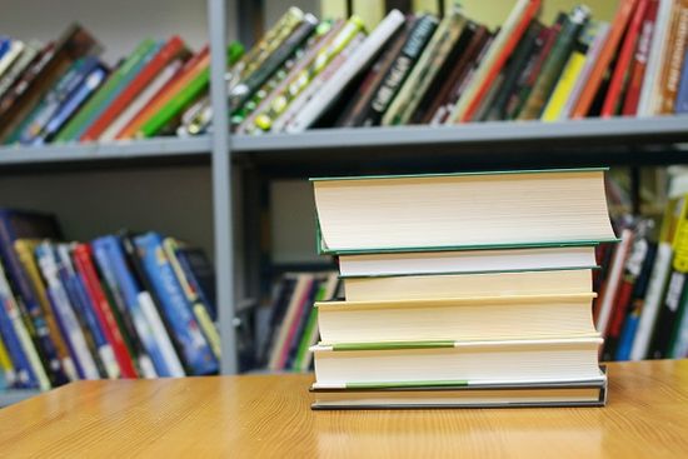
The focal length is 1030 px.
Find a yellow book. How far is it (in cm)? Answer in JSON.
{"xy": [43, 302], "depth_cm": 145.2}
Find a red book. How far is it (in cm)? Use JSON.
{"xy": [103, 309], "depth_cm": 142.9}
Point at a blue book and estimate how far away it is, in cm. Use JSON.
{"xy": [130, 298], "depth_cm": 142.6}
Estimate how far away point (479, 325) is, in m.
0.88
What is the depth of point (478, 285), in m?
0.88
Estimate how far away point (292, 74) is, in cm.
142.8
